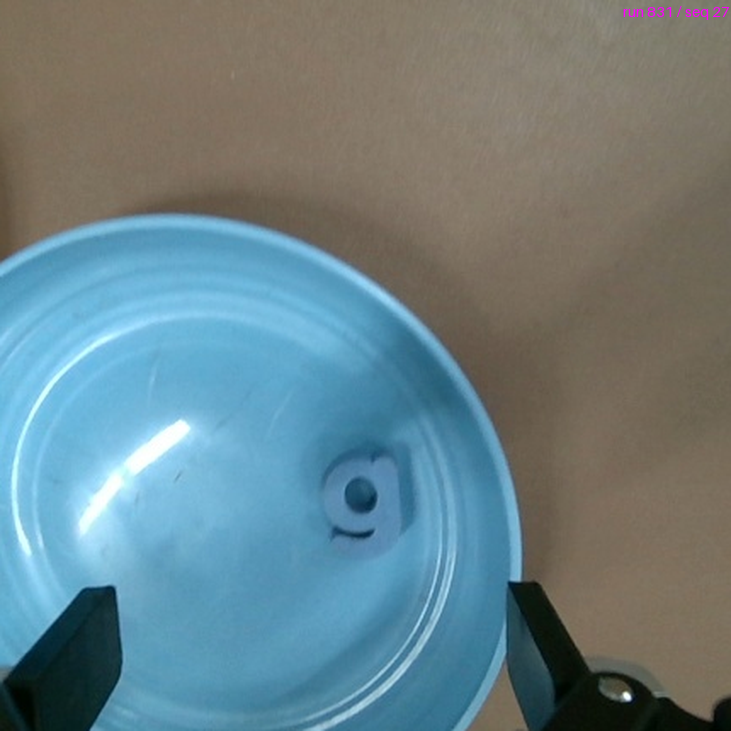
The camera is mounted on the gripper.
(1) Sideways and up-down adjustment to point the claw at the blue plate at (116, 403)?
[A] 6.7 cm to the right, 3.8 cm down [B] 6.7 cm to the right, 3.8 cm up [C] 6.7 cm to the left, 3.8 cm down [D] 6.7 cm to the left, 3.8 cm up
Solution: [D]
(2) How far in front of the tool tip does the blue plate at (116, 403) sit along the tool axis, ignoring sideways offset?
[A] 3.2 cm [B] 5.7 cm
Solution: [B]
